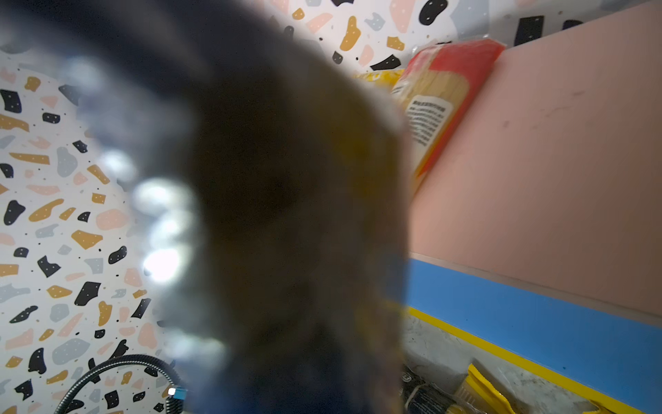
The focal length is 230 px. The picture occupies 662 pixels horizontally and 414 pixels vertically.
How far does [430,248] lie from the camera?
0.162 metres

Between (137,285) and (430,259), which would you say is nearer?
(430,259)

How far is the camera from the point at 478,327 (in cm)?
33.3

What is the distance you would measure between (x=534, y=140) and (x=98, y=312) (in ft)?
2.953

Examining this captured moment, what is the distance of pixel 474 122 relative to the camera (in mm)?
192

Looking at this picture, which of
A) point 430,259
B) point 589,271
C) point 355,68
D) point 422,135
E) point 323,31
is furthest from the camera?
point 355,68

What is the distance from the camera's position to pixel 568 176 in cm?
13.3

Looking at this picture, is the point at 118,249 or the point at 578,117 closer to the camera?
the point at 578,117

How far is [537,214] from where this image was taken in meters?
0.133

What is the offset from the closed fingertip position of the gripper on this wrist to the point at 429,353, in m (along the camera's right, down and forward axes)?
(0.214, 0.233, 0.380)

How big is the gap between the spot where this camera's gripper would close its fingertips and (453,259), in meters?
0.101

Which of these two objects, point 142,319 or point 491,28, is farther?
point 142,319

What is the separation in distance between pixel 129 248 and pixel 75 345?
0.782ft

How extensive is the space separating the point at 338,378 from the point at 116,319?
0.827 meters

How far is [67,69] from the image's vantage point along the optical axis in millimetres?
44

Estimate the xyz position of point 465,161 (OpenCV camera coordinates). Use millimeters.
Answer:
(108, -31, 179)

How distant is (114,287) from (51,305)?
0.365 ft

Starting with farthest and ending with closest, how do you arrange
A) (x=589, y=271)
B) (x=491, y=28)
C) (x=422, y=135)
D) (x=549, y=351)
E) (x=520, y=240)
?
(x=491, y=28) > (x=549, y=351) > (x=422, y=135) > (x=520, y=240) > (x=589, y=271)

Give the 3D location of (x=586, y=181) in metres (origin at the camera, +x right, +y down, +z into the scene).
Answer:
(0.142, -0.012, 0.126)

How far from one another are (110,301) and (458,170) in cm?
83.9

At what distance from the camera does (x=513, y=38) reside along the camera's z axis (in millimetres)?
300

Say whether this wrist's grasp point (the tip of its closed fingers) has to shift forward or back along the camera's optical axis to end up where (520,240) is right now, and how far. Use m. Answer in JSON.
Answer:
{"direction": "forward", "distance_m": 0.037}

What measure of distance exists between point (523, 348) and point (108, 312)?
34.89 inches

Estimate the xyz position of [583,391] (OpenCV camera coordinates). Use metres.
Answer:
(0.365, 0.245, 0.327)

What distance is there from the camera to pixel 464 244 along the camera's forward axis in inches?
5.87

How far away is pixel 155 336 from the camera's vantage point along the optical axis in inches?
26.59

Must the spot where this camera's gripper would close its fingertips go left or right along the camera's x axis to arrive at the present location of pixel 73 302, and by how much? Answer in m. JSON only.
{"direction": "left", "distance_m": 0.617}
